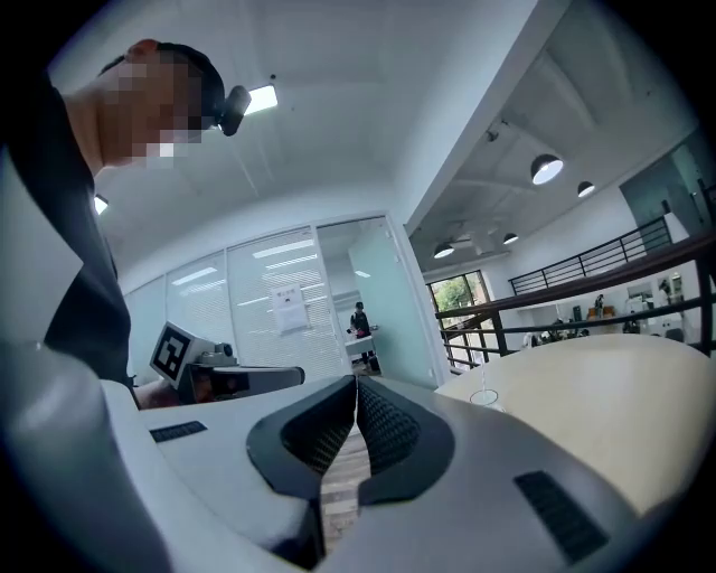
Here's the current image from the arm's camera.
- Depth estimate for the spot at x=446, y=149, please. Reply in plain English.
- The spot at x=446, y=149 lies at roughly 1.02 m from the camera.
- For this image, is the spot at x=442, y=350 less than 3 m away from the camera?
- yes
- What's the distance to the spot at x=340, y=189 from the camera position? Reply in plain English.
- The depth of the spot at x=340, y=189 is 2.00 m.
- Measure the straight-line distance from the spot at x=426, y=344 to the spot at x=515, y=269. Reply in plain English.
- The vector from the spot at x=426, y=344 to the spot at x=515, y=269 has a length of 7.25 m.
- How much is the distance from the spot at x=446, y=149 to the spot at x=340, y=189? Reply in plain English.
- The segment joining the spot at x=446, y=149 and the spot at x=340, y=189 has a length of 1.37 m.
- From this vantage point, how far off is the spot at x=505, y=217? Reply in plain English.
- Relative to the camera, the spot at x=505, y=217 sits at a depth of 4.87 m.
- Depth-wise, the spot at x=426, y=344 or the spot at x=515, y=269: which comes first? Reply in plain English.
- In the comparison between the spot at x=426, y=344 and the spot at x=515, y=269, the closer to the camera is the spot at x=426, y=344.
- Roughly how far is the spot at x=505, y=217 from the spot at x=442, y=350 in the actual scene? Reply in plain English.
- The real-world distance between the spot at x=505, y=217 and the spot at x=442, y=350 is approximately 6.50 m.
